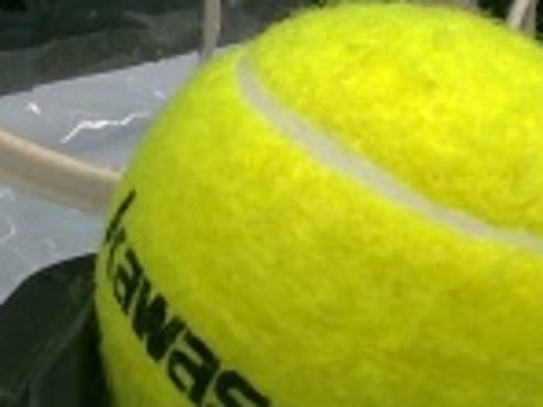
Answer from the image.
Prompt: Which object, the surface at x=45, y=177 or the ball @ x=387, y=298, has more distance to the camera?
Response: the surface at x=45, y=177

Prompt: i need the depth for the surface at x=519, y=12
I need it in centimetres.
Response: about 21.1 centimetres

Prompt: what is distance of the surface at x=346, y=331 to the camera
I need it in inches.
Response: about 2.5 inches

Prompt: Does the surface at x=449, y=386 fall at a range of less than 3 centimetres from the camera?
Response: nope

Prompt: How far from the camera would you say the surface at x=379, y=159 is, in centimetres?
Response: about 6.6 centimetres

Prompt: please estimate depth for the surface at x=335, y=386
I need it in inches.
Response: about 2.5 inches

